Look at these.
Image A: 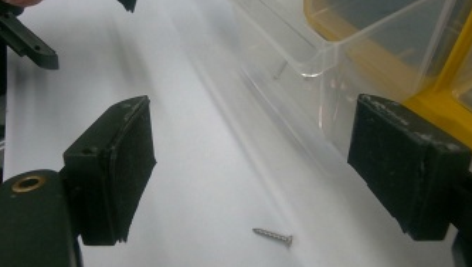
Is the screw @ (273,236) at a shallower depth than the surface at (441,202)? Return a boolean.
false

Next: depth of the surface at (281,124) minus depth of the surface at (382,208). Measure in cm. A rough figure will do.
5

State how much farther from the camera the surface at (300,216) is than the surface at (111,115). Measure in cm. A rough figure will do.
10

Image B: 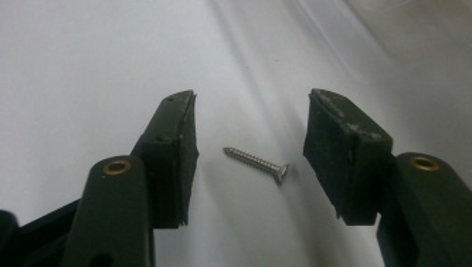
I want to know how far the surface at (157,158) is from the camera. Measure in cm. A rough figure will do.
7

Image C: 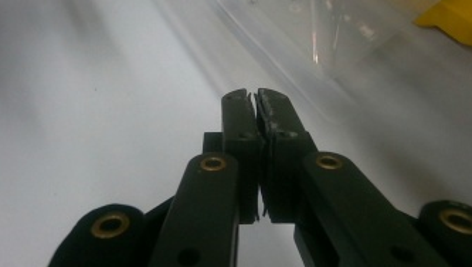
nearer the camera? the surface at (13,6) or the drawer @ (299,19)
drawer @ (299,19)

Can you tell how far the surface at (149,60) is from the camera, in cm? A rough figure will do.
21

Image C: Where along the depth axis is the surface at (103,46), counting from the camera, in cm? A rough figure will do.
22

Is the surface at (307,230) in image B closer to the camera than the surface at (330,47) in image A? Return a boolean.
true

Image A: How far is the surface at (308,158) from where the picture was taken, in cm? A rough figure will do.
21

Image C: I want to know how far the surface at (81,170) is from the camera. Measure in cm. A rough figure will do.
19

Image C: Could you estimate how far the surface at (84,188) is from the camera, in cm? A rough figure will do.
18

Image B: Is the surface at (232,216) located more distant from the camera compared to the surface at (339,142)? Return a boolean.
true

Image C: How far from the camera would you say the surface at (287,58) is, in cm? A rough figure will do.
18

